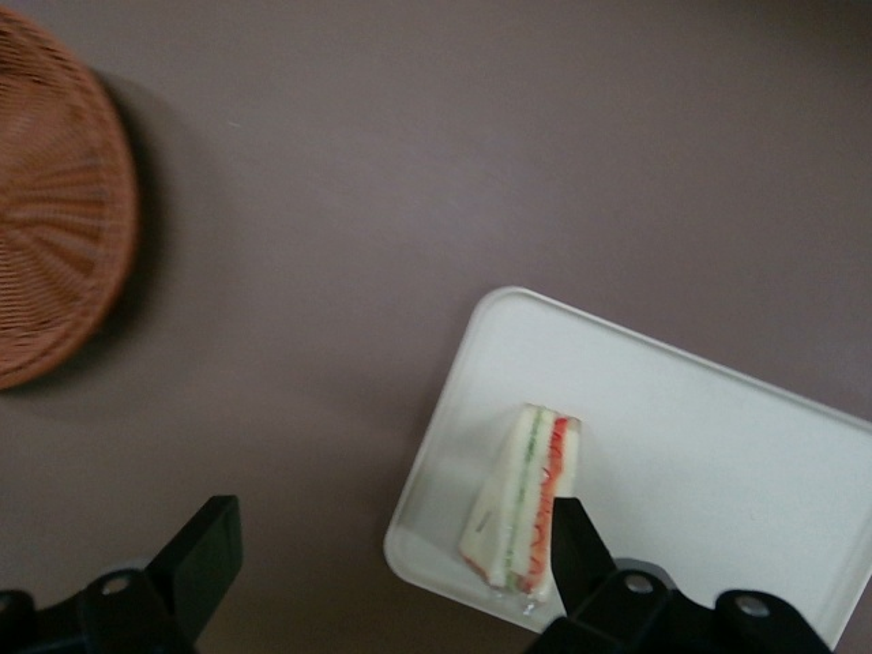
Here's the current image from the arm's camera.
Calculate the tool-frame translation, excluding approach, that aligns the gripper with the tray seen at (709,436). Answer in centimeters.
23.3 cm to the right, 7.5 cm down
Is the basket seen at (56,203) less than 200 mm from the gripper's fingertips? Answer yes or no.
no
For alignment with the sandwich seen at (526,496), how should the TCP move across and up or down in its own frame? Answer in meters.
0.076 m to the right, 0.099 m down
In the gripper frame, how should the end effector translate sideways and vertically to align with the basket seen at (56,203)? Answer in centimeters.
29.9 cm to the left, 11.3 cm up
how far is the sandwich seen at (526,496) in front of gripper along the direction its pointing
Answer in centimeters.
20.1 cm
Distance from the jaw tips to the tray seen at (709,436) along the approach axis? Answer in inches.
10.0 in
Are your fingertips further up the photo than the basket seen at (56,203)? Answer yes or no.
no
